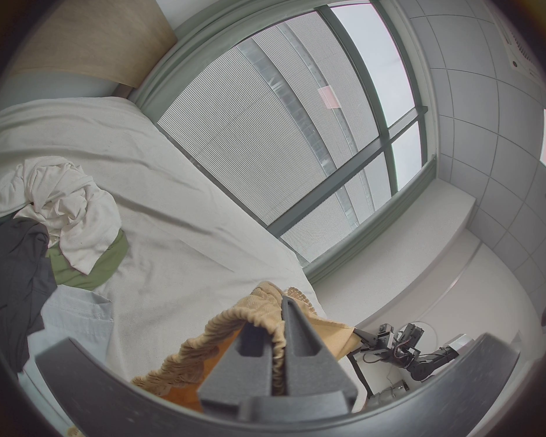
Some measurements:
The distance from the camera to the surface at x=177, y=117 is 0.8 meters.
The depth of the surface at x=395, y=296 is 1.3 meters.
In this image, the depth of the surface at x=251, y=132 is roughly 1.0 meters.
